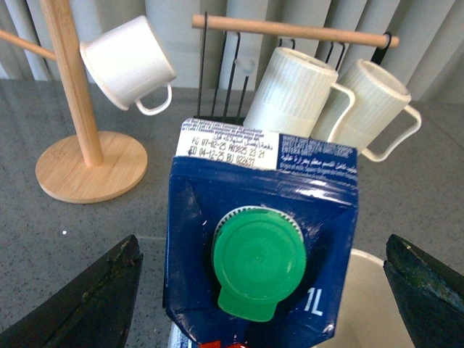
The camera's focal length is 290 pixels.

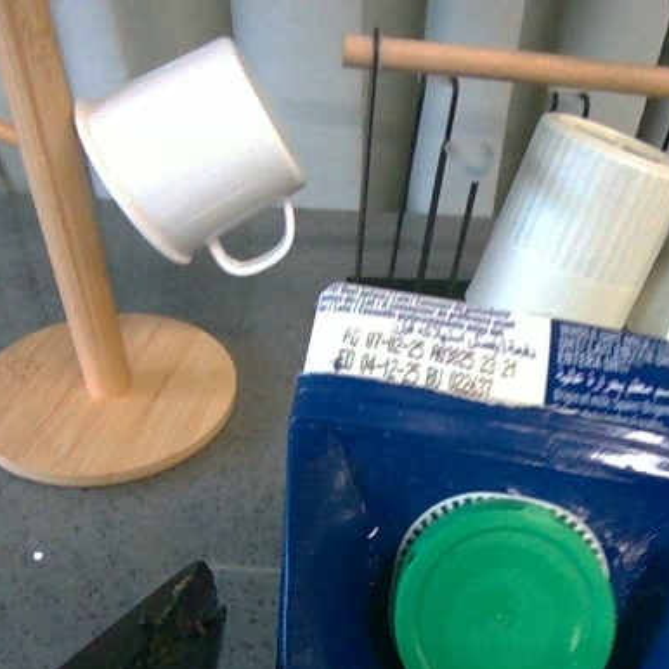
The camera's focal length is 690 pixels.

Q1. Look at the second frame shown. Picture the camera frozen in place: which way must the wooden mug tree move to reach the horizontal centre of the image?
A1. Right

